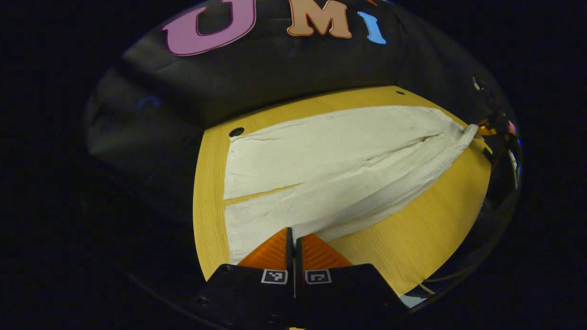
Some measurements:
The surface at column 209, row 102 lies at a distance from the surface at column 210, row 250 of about 52.9 cm.
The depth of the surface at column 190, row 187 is 57.1 cm.
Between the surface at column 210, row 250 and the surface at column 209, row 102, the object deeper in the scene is the surface at column 209, row 102.
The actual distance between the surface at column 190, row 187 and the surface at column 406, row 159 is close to 78.5 cm.
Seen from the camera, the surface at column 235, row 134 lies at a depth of 42.0 cm.
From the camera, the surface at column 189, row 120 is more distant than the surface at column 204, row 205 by 20.8 cm.
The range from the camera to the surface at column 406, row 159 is 24.2 cm.
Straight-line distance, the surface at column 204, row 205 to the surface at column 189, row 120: 41.8 cm.
